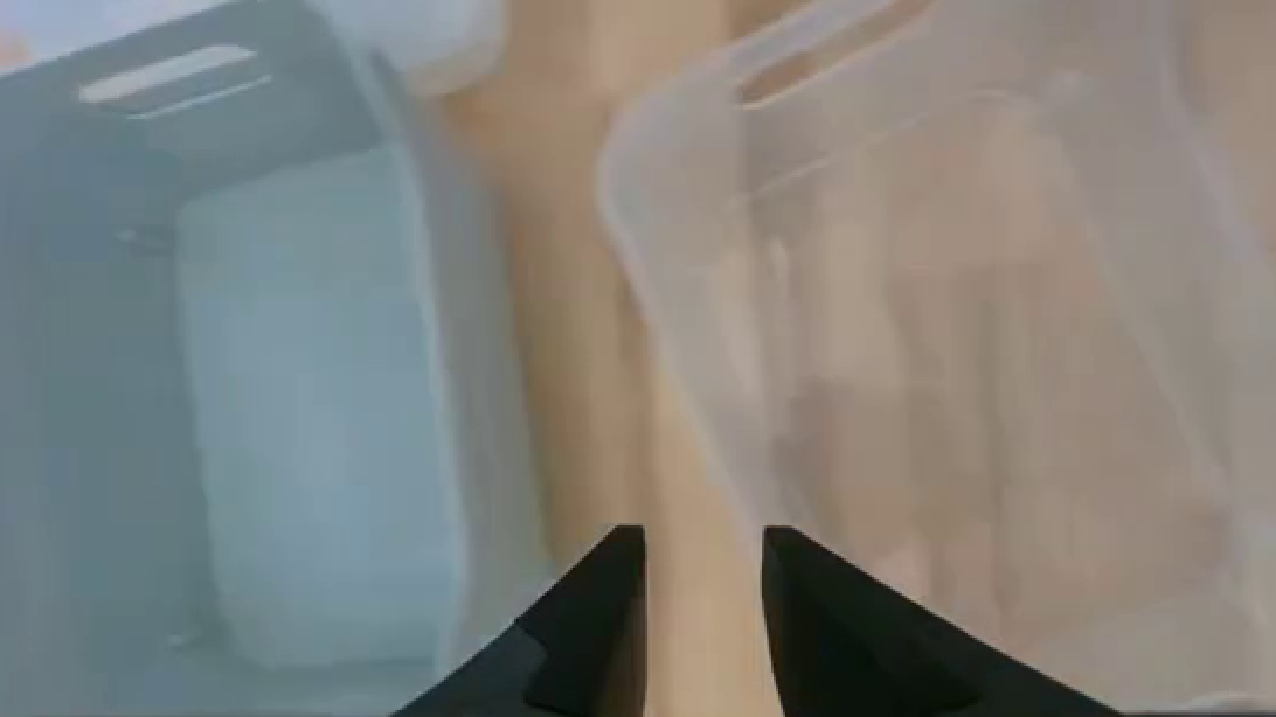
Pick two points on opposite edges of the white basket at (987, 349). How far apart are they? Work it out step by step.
Real size ≈ 17.6 cm
Edges: (744, 510), (1270, 273)
Apparent size = √((1270 - 744)² + (510 - 273)²) = 577 px
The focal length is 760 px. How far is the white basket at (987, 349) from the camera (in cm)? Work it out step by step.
Distance from the camera = focal length × real size / apparent size = 760 × 17.6 / 577 = 23.2 cm
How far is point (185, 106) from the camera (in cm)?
22.1
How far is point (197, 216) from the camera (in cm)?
27.5
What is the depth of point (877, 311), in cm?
25.3
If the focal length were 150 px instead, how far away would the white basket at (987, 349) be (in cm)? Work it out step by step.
Distance from the camera = focal length × real size / apparent size = 150 × 17.6 / 577 = 4.6 cm
